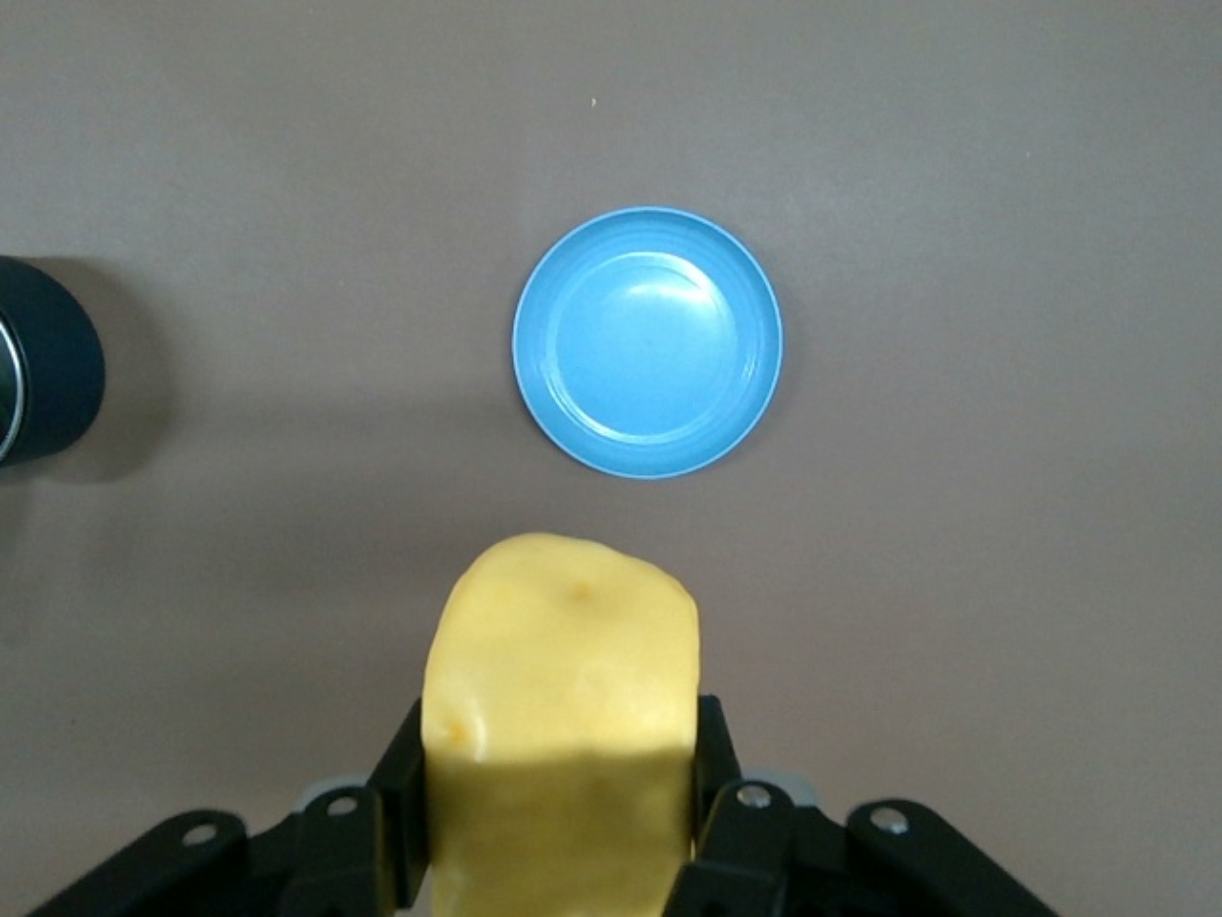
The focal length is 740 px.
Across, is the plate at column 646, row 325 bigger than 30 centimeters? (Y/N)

N

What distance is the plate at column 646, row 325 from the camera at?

55.5 centimeters

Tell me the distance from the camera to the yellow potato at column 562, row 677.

12.9 centimeters

